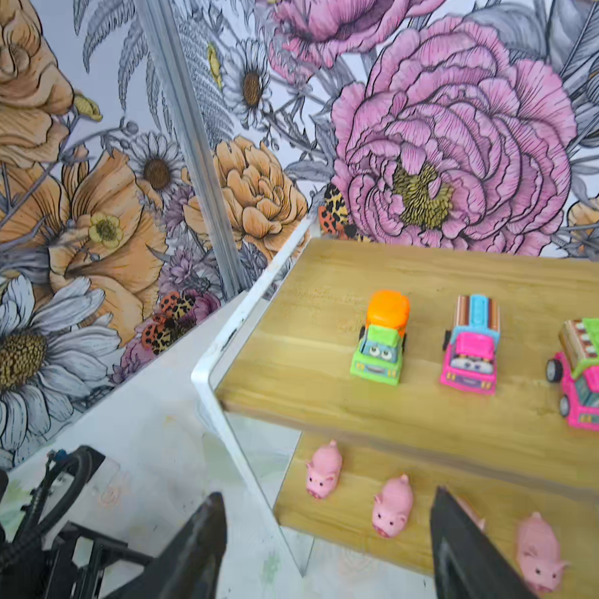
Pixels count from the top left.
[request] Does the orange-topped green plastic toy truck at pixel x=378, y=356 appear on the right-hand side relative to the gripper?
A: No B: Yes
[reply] B: Yes
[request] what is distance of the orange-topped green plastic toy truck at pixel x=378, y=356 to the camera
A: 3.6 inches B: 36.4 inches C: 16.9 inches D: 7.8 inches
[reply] D: 7.8 inches
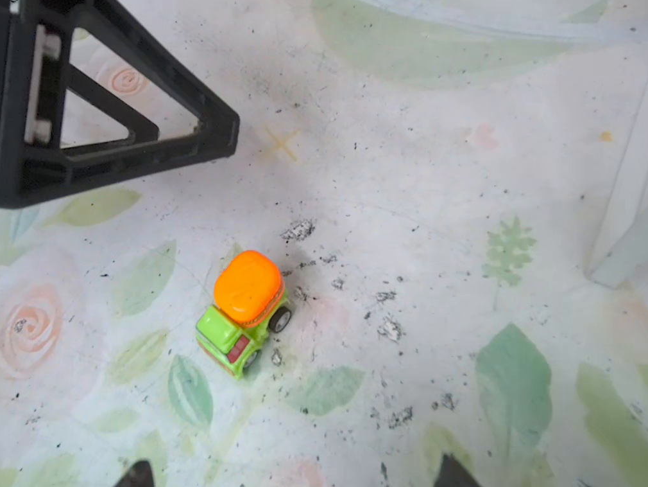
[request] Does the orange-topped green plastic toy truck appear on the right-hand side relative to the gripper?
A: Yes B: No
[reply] B: No
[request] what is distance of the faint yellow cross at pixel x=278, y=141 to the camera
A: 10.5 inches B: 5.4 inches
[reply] A: 10.5 inches
